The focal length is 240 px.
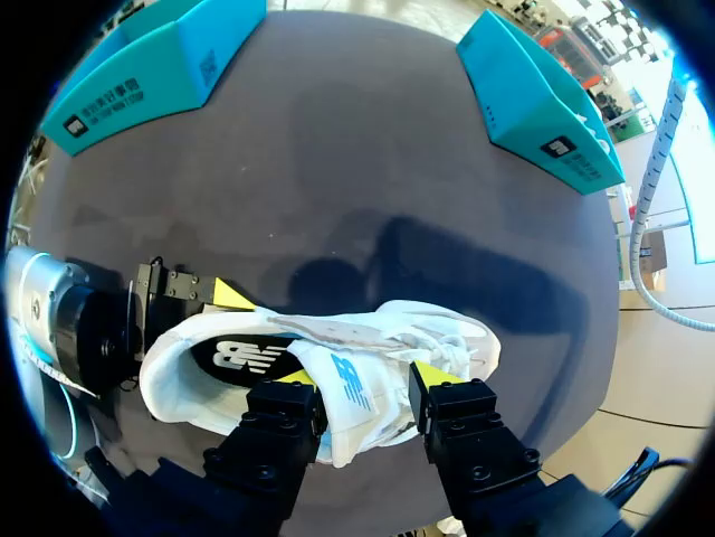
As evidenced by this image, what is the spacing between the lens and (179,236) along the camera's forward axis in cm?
17.3

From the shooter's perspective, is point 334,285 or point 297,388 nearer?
point 297,388

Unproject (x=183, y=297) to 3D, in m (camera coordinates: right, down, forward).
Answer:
(-0.146, 0.017, 0.137)

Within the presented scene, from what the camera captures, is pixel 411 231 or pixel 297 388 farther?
pixel 411 231

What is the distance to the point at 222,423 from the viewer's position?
4.21 inches

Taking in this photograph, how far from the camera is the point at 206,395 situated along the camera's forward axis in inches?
4.73

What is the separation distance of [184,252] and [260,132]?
5.82 inches

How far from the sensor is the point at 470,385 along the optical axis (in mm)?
85

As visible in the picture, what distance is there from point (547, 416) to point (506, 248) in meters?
0.355

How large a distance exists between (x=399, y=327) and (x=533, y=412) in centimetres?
36.6

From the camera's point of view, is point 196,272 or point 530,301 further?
point 530,301

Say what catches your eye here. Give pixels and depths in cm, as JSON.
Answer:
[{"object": "lifted white tongue", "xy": [352, 386], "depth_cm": 10.1}, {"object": "dark insole", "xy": [240, 358], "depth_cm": 15.0}]

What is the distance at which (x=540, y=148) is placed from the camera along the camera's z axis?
10.50 inches

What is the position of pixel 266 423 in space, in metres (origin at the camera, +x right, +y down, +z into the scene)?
(-0.038, 0.053, 0.065)

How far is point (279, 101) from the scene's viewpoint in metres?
0.207

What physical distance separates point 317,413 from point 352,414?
1.9 centimetres

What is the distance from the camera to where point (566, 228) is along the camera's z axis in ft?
1.099

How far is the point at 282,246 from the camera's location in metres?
0.202
